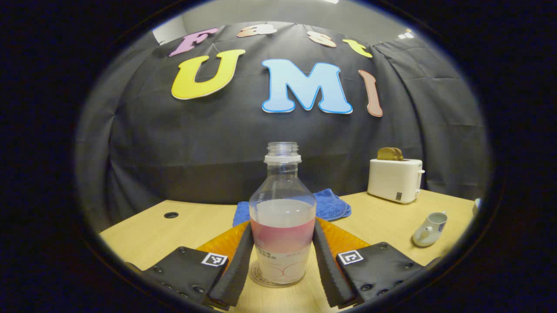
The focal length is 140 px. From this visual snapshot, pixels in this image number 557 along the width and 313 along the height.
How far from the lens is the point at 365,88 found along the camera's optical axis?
0.551m

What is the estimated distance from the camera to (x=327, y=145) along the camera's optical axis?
52.5cm

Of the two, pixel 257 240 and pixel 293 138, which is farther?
pixel 293 138

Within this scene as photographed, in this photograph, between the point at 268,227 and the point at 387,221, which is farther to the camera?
the point at 387,221

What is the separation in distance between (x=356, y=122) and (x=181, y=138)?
75.9 cm

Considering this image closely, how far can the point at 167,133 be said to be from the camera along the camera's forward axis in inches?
17.71

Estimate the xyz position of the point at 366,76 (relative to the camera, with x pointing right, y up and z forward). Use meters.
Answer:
(0.506, 0.549, 0.555)

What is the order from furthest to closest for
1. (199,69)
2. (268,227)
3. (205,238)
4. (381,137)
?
1. (381,137)
2. (199,69)
3. (205,238)
4. (268,227)

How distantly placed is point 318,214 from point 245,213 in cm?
22.3

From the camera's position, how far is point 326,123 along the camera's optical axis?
520 millimetres

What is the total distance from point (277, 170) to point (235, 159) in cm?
41.1

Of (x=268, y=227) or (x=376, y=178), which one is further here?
(x=376, y=178)

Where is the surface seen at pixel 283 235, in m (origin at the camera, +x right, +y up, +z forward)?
(0.003, -0.071, 0.097)

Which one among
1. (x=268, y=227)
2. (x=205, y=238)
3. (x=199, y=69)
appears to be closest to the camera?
(x=268, y=227)

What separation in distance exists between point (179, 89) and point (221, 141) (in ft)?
1.281

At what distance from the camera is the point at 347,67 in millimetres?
534

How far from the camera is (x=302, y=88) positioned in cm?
49.5

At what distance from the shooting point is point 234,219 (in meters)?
0.351

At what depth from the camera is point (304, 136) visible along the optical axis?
51.1 cm

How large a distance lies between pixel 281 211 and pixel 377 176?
55.3 cm

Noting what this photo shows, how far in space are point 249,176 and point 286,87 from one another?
1.383 feet

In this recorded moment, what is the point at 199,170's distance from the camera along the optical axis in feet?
1.583

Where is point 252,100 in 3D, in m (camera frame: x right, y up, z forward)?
(-0.105, 0.256, 0.484)
